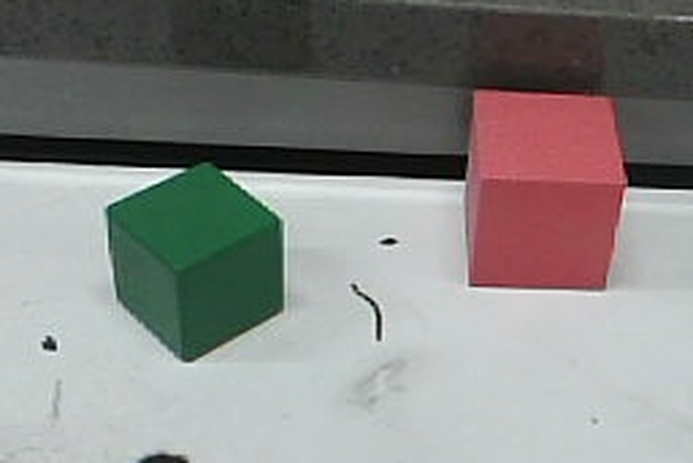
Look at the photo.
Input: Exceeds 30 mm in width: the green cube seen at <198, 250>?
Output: Yes
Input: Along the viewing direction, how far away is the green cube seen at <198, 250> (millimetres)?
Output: 493
